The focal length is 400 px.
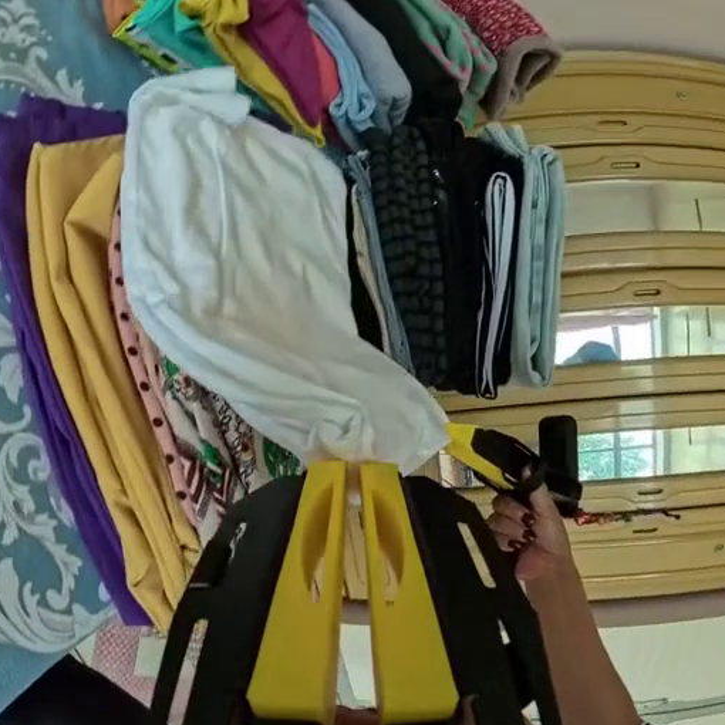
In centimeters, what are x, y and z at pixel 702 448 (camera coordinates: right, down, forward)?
(148.0, 25.7, 134.6)

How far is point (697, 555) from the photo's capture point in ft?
4.384

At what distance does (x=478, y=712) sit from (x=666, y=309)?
1799mm

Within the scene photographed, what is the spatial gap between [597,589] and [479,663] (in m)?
2.128

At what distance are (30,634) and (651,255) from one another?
6.299 feet

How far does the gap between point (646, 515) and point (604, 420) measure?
48.6 cm

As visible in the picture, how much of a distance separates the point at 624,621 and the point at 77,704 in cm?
219.2

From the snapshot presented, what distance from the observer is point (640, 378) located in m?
1.410

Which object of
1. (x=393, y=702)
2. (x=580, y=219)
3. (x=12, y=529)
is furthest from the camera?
(x=580, y=219)

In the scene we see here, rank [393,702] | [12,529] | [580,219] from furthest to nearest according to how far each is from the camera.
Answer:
1. [580,219]
2. [12,529]
3. [393,702]

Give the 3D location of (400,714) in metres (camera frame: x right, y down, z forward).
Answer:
(0.007, 0.056, 0.048)

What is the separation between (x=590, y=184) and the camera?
1392 mm

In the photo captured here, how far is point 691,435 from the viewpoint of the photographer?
1.362 meters

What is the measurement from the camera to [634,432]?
145.0 centimetres

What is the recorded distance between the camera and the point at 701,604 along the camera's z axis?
1277 mm

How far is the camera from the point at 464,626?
0.210 feet

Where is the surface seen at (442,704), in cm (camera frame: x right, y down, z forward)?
(1.4, 5.5, 4.9)

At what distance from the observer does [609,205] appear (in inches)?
54.83

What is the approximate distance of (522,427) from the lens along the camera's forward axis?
1.576 metres

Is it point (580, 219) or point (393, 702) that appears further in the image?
point (580, 219)

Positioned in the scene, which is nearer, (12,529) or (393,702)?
(393,702)

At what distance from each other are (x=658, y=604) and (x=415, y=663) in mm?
2252
